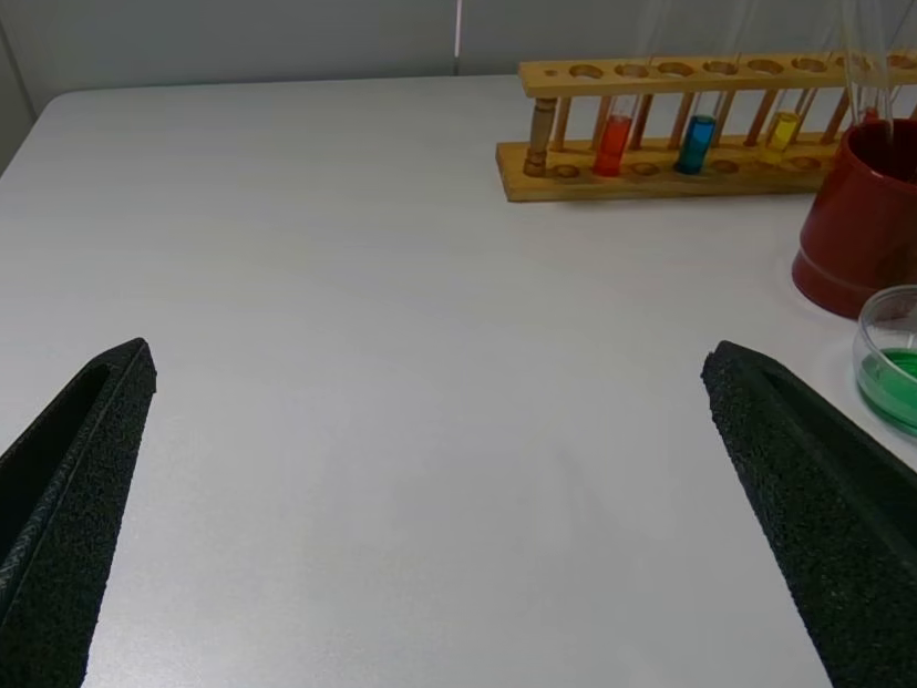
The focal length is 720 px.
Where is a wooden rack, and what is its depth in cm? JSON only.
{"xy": [543, 164], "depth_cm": 54.8}
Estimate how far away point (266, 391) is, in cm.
40.1
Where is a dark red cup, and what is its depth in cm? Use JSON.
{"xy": [888, 228], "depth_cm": 40.2}
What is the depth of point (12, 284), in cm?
48.6
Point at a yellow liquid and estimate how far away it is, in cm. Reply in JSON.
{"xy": [784, 120], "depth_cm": 55.5}
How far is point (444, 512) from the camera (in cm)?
33.5
